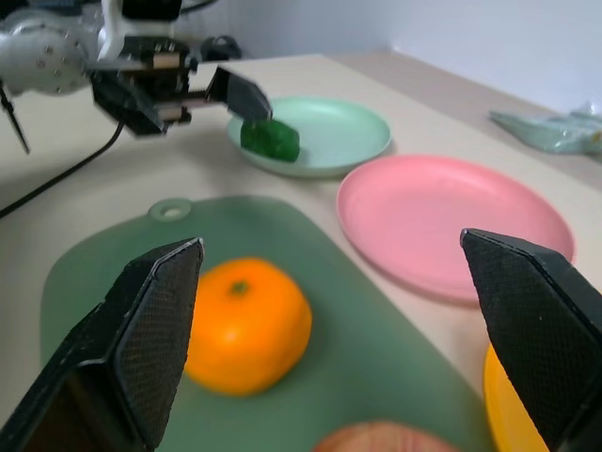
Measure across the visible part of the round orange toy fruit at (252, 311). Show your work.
Real span ~ 7.0 cm
Edge pixels: (240, 395), (261, 260)
Span in pixels = sqrt((261 - 240)**2 + (395 - 260)**2) = 137 px
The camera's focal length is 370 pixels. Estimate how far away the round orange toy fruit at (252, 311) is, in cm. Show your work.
Depth = focal length * real span / span in pixels = 370 * 7.0 / 137 = 18.9 cm
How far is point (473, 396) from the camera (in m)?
0.212
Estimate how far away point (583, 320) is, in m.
0.060
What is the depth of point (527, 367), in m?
0.073
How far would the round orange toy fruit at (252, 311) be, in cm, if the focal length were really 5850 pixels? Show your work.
Depth = focal length * real span / span in pixels = 5850 * 7.0 / 137 = 298.9 cm
